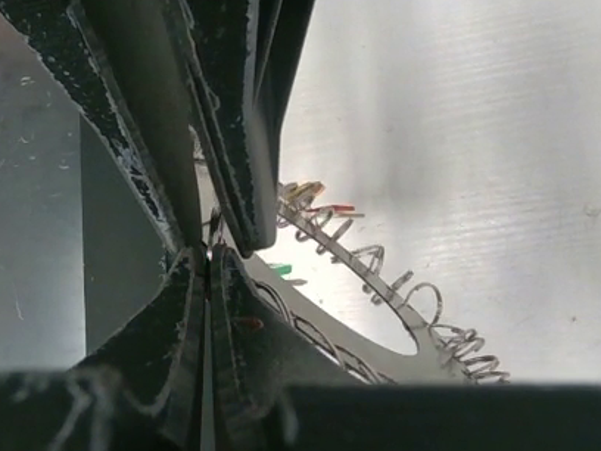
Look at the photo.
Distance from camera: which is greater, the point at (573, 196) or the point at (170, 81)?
the point at (573, 196)
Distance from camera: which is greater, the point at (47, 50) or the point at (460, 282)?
the point at (460, 282)
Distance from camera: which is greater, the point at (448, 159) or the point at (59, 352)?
the point at (59, 352)
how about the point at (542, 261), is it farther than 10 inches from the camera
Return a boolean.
true
